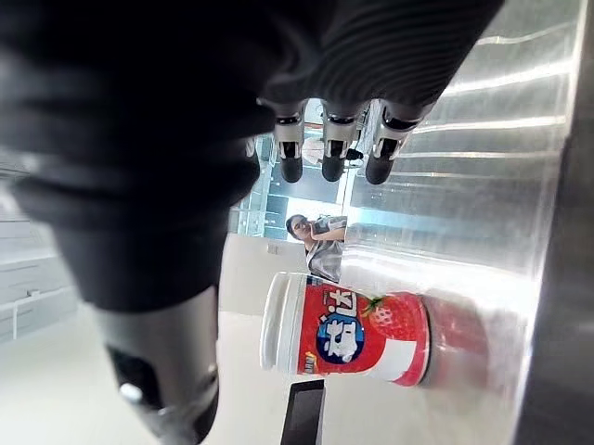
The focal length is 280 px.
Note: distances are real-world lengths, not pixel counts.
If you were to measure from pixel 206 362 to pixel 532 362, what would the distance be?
11.4cm

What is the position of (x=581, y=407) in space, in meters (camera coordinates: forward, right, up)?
(0.082, 0.089, -0.053)

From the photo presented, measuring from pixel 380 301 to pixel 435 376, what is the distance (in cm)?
5.1

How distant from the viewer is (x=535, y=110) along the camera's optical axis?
11.8 cm

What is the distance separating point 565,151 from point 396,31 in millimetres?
85

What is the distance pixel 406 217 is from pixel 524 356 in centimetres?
15.9

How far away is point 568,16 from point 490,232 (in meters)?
0.09

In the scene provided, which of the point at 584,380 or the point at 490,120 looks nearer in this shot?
the point at 584,380

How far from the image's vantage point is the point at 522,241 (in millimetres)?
115

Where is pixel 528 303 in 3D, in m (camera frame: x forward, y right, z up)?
(0.107, 0.092, -0.027)

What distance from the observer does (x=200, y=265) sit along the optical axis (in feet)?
0.19

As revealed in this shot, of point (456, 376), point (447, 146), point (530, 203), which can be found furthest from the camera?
point (447, 146)

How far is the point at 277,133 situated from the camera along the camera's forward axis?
0.16m

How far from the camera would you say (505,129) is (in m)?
0.14

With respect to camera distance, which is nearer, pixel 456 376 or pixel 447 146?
pixel 456 376

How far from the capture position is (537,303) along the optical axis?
10.3cm

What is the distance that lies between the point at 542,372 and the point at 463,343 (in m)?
0.05

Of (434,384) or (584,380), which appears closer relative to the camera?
(584,380)

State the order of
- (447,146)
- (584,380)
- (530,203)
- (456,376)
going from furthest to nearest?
(447,146), (456,376), (530,203), (584,380)

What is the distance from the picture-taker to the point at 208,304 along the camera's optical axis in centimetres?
6.5

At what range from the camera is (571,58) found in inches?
4.01

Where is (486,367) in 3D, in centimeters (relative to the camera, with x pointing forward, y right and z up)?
(12.4, 8.7, -5.9)

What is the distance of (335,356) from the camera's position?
0.15 metres
